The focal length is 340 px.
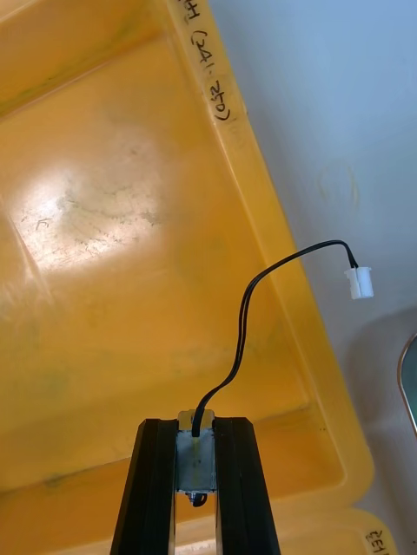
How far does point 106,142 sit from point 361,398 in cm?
25.3

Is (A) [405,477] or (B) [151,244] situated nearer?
(B) [151,244]

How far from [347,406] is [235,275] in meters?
0.102

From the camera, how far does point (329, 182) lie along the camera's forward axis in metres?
0.215

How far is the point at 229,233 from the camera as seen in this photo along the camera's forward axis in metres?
0.227

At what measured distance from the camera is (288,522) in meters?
0.195

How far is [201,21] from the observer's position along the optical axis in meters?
0.141

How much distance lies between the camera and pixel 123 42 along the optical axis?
0.663 ft

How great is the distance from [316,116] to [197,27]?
98 millimetres

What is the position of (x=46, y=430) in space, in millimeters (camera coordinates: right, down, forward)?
(-126, 133, 278)

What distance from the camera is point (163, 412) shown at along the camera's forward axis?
26.3cm

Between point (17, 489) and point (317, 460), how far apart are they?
26.0cm

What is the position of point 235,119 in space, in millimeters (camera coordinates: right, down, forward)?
(16, -66, 149)

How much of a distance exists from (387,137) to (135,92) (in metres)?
0.158

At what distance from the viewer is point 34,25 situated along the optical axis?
0.181 m

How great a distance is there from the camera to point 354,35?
0.643ft

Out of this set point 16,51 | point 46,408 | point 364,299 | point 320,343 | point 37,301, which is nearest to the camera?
point 320,343

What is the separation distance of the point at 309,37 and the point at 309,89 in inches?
1.12

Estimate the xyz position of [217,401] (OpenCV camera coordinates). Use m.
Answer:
(0.013, 0.099, 0.256)

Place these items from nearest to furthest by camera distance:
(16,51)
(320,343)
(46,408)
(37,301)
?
(320,343) < (16,51) < (37,301) < (46,408)

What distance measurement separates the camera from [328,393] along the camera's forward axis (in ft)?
0.575

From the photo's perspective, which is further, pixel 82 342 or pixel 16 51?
pixel 82 342

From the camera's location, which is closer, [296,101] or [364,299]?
[296,101]
